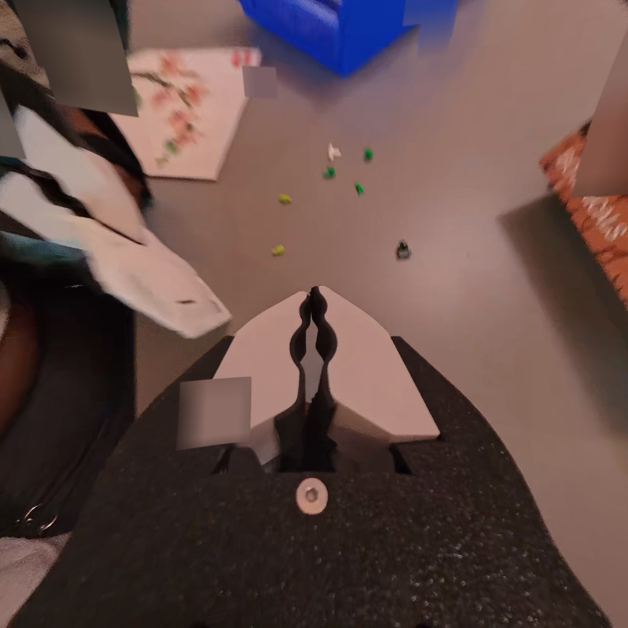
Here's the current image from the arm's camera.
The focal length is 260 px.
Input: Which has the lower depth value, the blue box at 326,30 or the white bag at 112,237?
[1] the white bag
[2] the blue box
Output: 1
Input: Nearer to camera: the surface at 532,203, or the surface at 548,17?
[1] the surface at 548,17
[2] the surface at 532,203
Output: 2
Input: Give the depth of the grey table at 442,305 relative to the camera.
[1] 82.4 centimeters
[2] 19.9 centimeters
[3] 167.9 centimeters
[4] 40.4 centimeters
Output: 2
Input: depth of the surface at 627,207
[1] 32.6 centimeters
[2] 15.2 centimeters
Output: 2
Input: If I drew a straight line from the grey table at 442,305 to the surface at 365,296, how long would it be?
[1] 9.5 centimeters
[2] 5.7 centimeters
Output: 2
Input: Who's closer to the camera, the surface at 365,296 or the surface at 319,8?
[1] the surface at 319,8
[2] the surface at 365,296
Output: 2
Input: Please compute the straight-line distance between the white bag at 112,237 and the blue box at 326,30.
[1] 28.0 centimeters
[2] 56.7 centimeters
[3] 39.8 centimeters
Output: 1
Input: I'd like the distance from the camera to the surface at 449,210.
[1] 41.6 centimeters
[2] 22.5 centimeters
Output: 2
